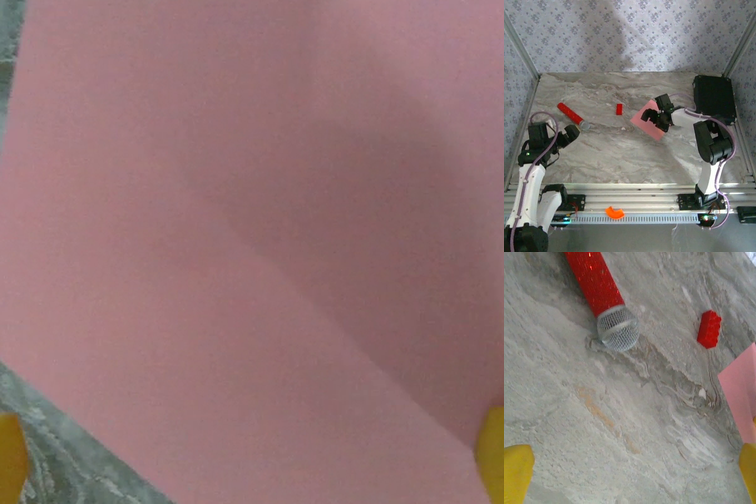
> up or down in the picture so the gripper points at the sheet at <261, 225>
Up.
